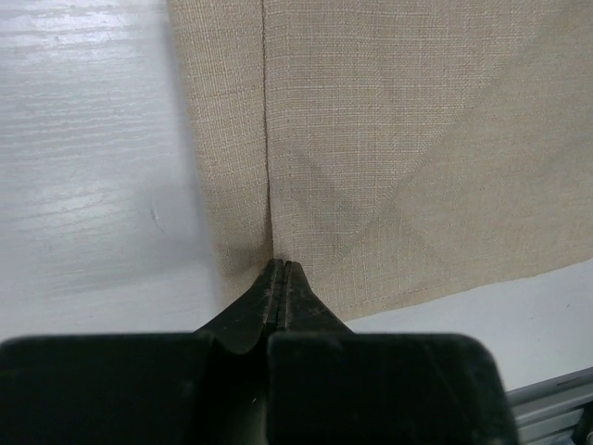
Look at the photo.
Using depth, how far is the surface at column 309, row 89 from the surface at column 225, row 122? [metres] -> The surface at column 309, row 89 and the surface at column 225, row 122 sit about 0.036 metres from each other.
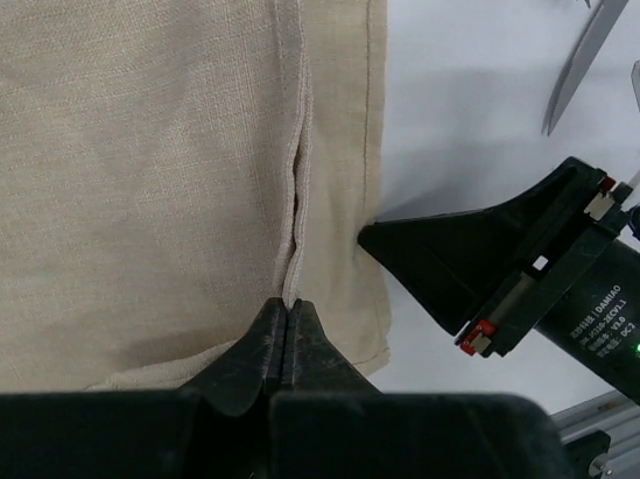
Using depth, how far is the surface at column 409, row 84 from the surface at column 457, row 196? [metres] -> The surface at column 409, row 84 and the surface at column 457, row 196 sit about 0.082 metres from each other.
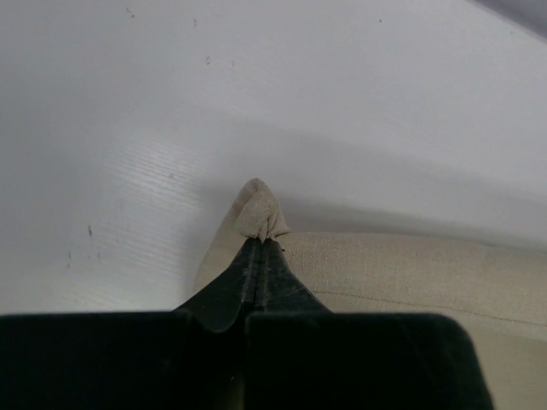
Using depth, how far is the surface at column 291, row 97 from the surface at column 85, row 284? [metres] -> The surface at column 291, row 97 and the surface at column 85, row 284 sit about 0.213 metres from each other.
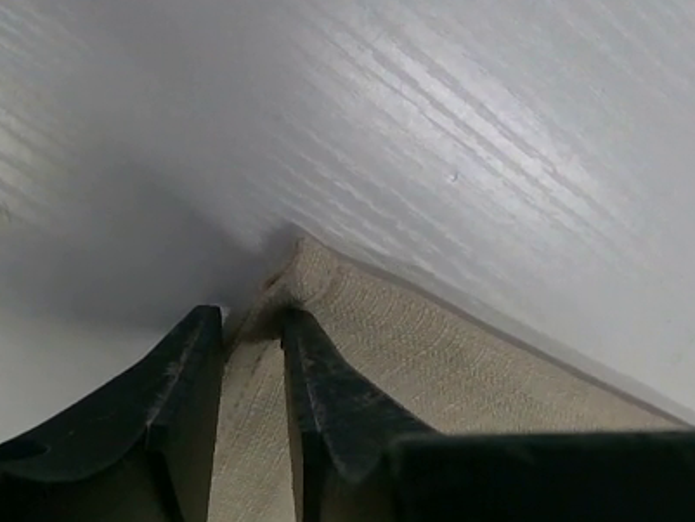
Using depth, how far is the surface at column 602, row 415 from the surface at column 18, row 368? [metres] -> The surface at column 602, row 415 and the surface at column 18, row 368 sit about 0.151 metres from each other.
